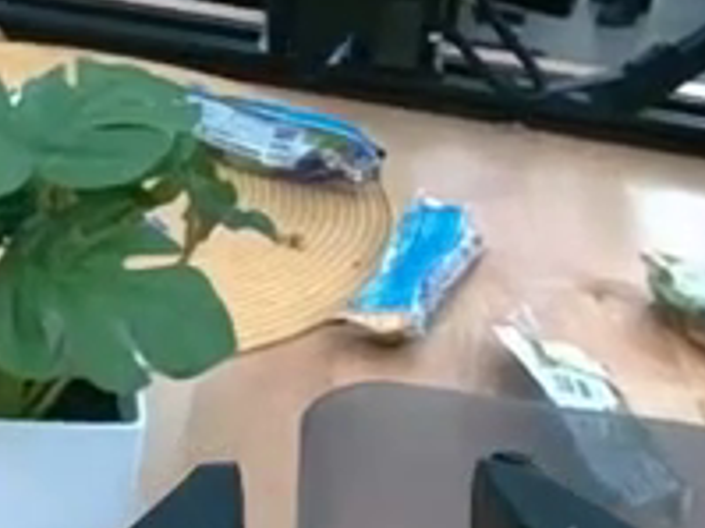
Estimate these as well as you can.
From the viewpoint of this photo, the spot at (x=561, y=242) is 56 cm away.
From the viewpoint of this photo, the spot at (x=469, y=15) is 75 cm away.
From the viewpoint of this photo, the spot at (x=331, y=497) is 26 cm away.
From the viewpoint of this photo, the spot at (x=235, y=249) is 49 cm away.
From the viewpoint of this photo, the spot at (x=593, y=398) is 41 cm away.
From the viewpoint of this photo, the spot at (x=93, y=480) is 26 cm away.
